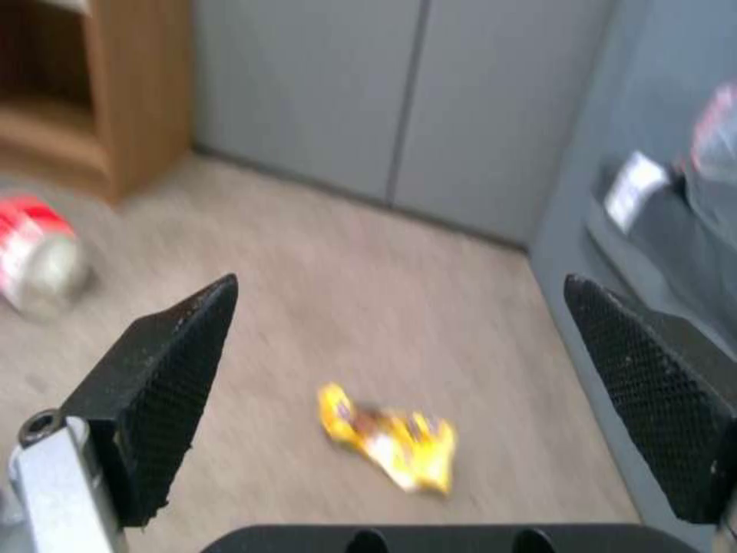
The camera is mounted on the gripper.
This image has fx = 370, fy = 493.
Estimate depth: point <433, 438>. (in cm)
50.0 cm
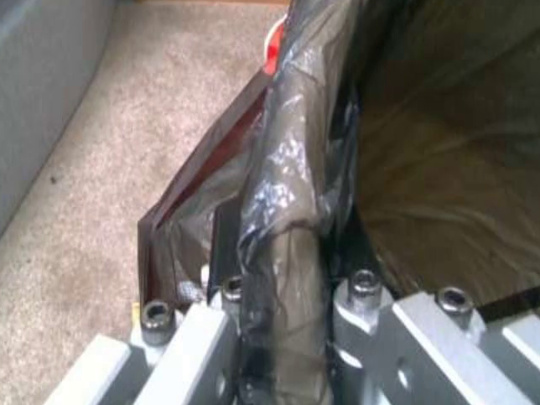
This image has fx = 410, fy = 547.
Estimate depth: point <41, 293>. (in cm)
52.6 cm
